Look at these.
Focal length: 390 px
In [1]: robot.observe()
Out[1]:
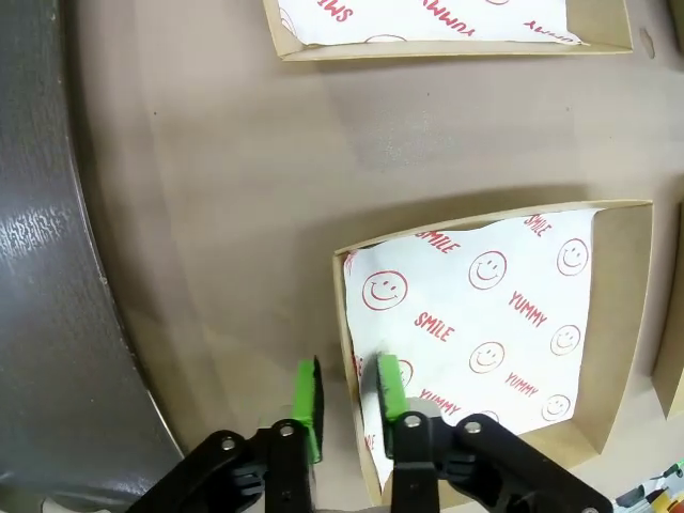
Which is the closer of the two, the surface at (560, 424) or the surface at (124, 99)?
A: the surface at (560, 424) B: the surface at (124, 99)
B: the surface at (124, 99)
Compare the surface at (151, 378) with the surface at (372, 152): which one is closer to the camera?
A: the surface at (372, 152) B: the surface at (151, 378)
A: the surface at (372, 152)
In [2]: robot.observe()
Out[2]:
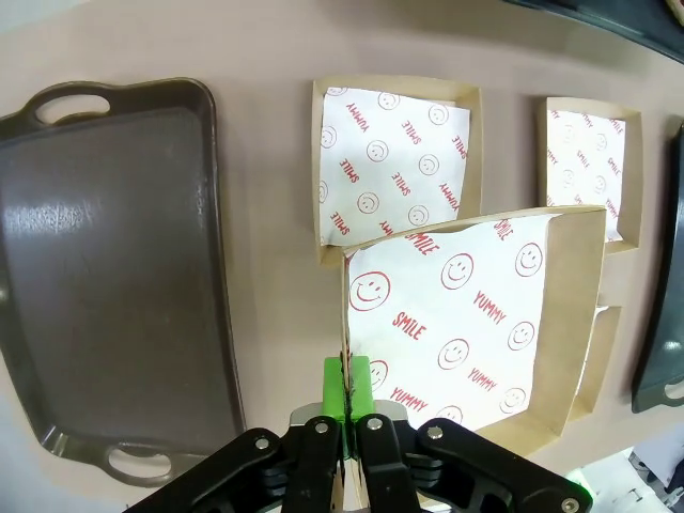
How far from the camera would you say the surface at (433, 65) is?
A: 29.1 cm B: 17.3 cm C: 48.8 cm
A: 29.1 cm
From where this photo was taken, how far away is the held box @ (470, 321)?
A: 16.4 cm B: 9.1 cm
A: 16.4 cm
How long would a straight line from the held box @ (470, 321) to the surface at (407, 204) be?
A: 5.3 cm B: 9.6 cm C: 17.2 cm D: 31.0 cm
C: 17.2 cm
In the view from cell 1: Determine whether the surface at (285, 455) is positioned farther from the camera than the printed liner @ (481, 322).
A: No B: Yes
A: No
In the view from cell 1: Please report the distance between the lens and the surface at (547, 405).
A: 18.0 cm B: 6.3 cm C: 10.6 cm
A: 18.0 cm
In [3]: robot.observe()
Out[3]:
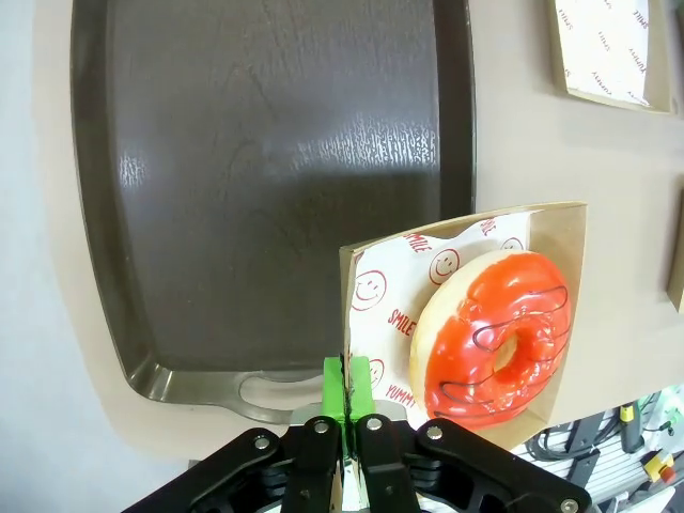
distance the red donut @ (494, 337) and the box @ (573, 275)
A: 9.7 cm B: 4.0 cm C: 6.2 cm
C: 6.2 cm
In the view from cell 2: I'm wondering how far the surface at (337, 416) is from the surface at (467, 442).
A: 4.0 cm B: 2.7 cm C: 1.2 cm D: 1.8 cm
A: 4.0 cm
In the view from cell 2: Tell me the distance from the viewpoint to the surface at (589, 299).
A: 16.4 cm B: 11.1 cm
A: 16.4 cm
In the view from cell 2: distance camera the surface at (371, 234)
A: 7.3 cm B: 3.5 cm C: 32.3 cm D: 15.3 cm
C: 32.3 cm
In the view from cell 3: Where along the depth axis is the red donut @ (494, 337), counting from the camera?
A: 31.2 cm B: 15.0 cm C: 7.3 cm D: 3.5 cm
B: 15.0 cm
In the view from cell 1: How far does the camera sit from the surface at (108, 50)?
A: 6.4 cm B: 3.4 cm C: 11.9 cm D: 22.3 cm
C: 11.9 cm
